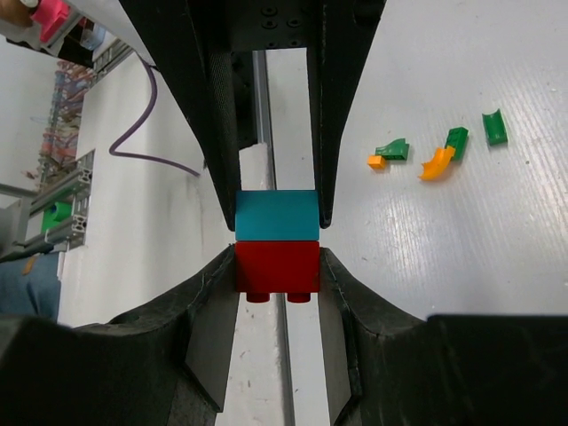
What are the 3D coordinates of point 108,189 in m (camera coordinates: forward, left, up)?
(0.753, 0.396, 0.047)

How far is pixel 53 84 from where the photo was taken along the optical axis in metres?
2.166

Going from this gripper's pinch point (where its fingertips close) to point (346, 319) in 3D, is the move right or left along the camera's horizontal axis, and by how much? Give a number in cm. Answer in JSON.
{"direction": "right", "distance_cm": 1.7}

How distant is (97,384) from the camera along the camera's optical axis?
0.153ft

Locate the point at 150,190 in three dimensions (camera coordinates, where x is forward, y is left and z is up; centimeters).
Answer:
(66.5, 26.9, 4.0)

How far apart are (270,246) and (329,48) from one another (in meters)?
0.069

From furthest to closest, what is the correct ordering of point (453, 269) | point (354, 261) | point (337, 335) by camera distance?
1. point (354, 261)
2. point (453, 269)
3. point (337, 335)

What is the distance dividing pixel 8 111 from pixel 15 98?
101mm

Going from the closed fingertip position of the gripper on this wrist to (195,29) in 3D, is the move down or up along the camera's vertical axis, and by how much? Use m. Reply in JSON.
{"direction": "up", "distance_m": 0.067}

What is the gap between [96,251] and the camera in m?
0.722

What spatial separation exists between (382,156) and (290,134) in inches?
5.94

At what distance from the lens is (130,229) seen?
671 mm

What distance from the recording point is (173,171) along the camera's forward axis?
639mm

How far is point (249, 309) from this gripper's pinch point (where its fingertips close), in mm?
323

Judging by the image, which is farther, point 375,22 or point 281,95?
point 281,95

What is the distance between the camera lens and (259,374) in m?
0.418

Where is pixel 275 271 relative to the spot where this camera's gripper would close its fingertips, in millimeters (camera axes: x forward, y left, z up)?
(-20, 0, -4)

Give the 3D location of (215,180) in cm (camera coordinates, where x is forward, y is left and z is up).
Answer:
(12.4, 2.7, 1.1)

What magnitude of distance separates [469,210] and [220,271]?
294mm

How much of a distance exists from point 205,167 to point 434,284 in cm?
39.9

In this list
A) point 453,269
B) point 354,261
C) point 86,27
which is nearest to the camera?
point 453,269

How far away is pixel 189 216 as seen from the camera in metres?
0.583

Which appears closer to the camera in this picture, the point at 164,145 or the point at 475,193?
the point at 475,193

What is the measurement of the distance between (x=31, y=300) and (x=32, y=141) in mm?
1559

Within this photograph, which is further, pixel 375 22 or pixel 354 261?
pixel 354 261

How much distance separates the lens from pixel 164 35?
0.092 meters

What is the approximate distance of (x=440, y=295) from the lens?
33.0 cm
